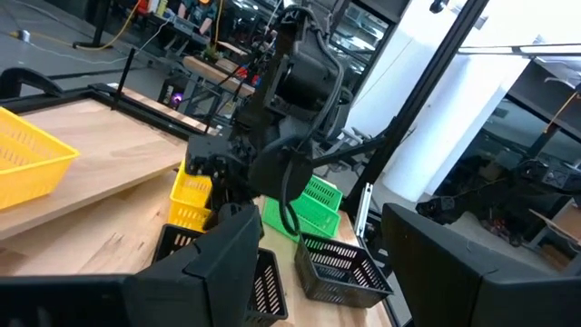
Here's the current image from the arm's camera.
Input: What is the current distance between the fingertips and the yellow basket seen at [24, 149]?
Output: 383mm away.
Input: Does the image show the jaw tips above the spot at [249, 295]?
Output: Yes.
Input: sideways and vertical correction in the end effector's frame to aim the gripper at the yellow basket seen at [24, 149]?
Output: Move 313mm to the left and 38mm down.
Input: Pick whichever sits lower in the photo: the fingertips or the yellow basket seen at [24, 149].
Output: The fingertips are lower in the photo.
